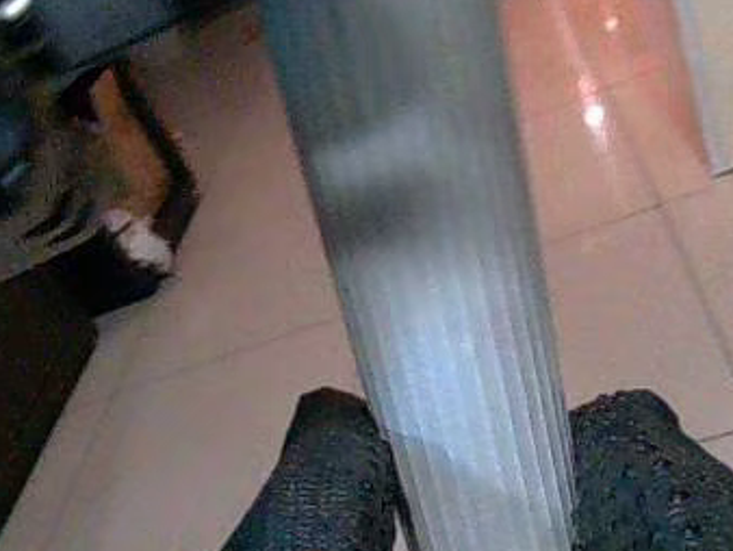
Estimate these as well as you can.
[request] Based on this photo, what's the distance between the spot @ x=428, y=382 and point x=467, y=196, in centimeters? Roughly is fine. Return JSON.
[reply] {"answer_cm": 2}
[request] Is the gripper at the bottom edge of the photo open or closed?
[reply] Open, around a ridged object
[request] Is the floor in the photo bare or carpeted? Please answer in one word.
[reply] Bare
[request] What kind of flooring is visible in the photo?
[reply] The floor is covered with light-coloured, glossy tiles.
[request] Which is at a greater distance from the camera, point x=502, y=369 or point x=671, y=187? Return JSON.
[reply] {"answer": "point x=671, y=187"}
[request] Is the spot @ x=428, y=382 nearer to the camera than point x=682, y=207, or the other way round? Return JSON.
[reply] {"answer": "spot @ x=428, y=382"}
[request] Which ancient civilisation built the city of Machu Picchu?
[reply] Machu Picchu was built by the Inca civilisation.
